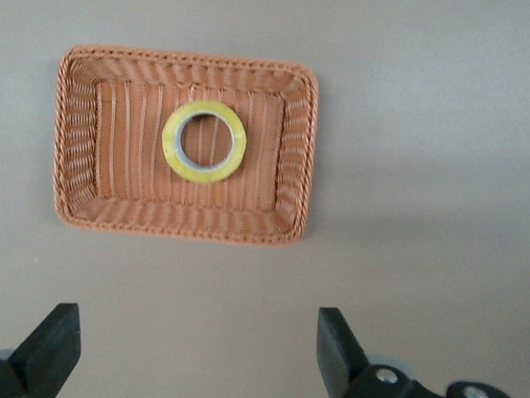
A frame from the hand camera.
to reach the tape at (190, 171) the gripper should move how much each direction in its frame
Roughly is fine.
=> 4 centimeters left, 3 centimeters up, 39 centimeters forward
